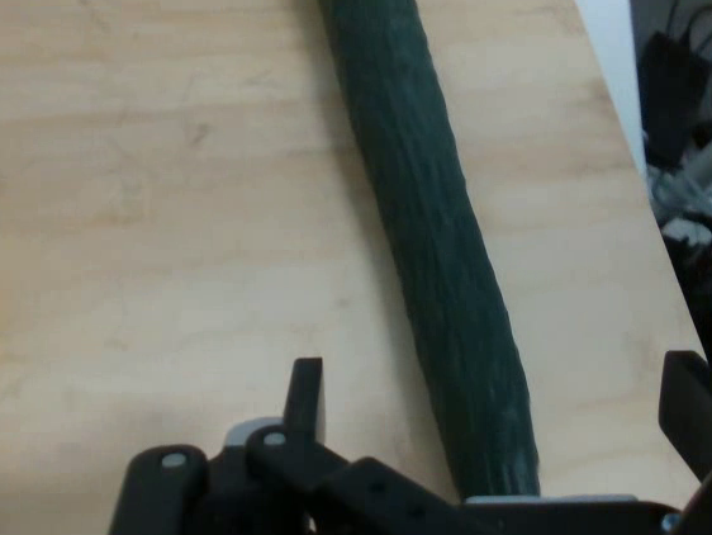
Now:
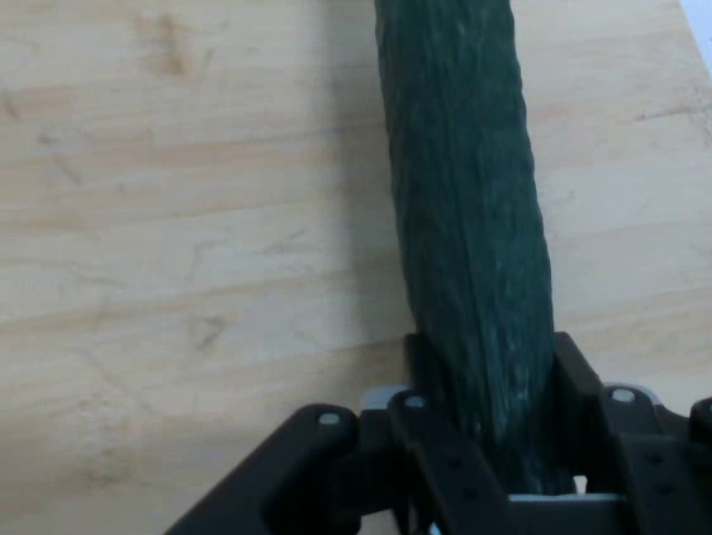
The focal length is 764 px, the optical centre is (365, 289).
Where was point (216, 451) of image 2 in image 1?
[203, 206]
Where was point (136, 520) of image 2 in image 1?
[149, 242]
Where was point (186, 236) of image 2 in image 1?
[183, 70]
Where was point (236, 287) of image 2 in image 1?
[218, 105]
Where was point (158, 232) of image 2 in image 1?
[163, 66]
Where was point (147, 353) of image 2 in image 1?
[156, 142]
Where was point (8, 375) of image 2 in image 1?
[60, 149]
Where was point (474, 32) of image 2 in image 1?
out of view
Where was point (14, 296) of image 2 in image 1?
[63, 100]
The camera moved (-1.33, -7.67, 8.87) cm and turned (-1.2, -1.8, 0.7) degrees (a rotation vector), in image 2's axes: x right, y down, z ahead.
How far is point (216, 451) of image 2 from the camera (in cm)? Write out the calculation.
Match in image 1: (203, 206)
Lens distortion: small
With the camera's turn undone = (203, 206) rotated by (1.2, 1.8, -0.7) degrees = (226, 192)
Shift in y = 192 - 451 = -259 px
Pixels from centre = 192 - 289 = -97 px
Depth = (focal length · move down - pixels from centre · move ahead) / shift = (764 · (-7.67) - (-97) · 8.87) / (-259) = (-5859.88 - (-860.39)) / (-259) = -4999.49 / (-259) = 19.3 cm
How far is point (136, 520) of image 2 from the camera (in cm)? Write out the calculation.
Match in image 1: (149, 242)
Lens distortion: small
With the camera's turn undone = (149, 242) rotated by (1.2, 1.8, -0.7) degrees = (174, 229)
Shift in y = 229 - 520 = -291 px
Pixels from centre = 229 - 289 = -60 px
Depth = (focal length · move down - pixels from centre · move ahead) / shift = (764 · (-7.67) - (-60) · 8.87) / (-291) = (-5859.88 - (-532.2)) / (-291) = -5327.68 / (-291) = 18.3 cm
